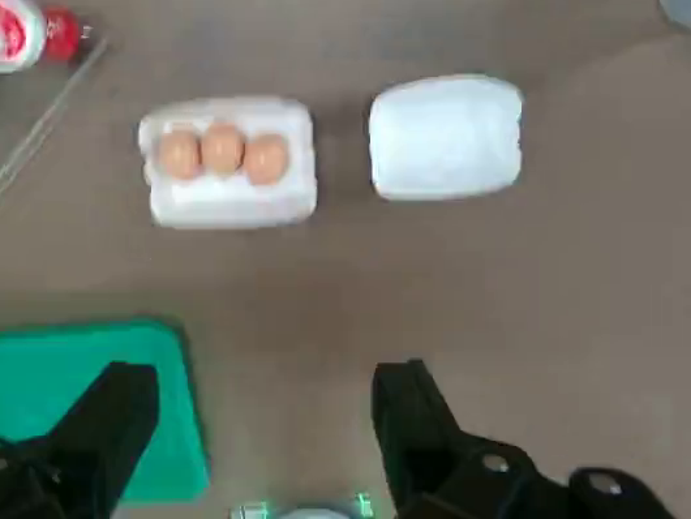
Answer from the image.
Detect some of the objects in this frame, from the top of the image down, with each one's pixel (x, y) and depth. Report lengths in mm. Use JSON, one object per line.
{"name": "white egg carton", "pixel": [458, 136], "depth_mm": 495}
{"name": "brown egg", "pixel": [223, 146], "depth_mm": 498}
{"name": "brown egg", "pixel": [179, 153], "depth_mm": 499}
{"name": "brown egg", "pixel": [266, 161], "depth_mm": 500}
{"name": "white egg carton", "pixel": [209, 201], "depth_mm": 531}

